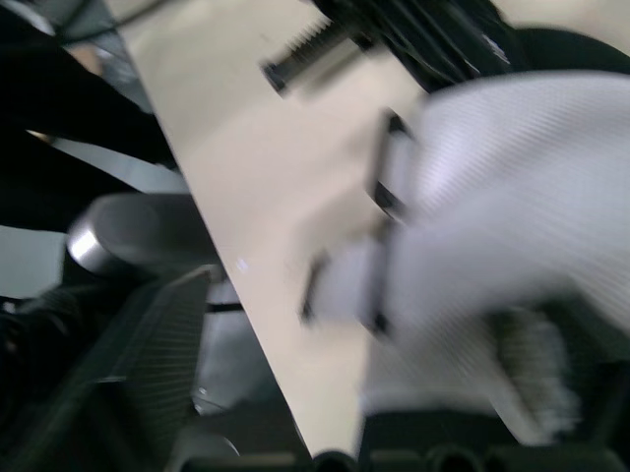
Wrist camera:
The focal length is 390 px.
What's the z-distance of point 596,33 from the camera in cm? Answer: about 15.4 cm
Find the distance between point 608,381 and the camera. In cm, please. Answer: about 6.5 cm
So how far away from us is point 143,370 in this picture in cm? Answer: about 6.6 cm
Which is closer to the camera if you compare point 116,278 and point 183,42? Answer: point 183,42
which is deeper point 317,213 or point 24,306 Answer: point 24,306
